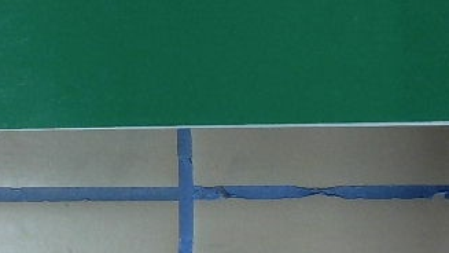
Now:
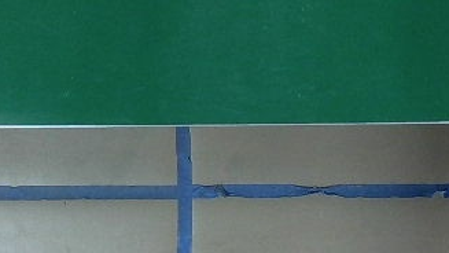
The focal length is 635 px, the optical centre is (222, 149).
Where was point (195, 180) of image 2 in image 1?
[196, 182]
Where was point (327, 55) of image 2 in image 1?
[328, 57]
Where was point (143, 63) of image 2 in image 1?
[144, 66]
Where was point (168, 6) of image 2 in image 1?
[169, 8]
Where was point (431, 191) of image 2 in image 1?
[432, 192]
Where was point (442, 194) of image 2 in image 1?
[443, 195]
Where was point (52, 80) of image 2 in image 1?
[54, 82]
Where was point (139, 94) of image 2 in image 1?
[140, 96]
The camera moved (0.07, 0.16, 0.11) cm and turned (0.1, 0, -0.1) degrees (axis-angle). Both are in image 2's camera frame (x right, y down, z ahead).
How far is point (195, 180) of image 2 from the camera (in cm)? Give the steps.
Same point in image 1: (196, 182)
Lens distortion: small
With the camera's turn undone = (196, 182) rotated by (-0.1, 0, 0.1) degrees = (196, 183)
Shift in y = 183 - 180 = 3 px, too small to triangulate
Estimated depth ≈ 44.6 cm
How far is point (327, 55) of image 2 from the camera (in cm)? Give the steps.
Same point in image 1: (328, 57)
Lens distortion: small
With the camera's turn undone = (328, 57) rotated by (-0.1, 0, 0.1) degrees = (328, 58)
Shift in y = 58 - 55 = 3 px, too small to triangulate
Estimated depth ≈ 36.6 cm
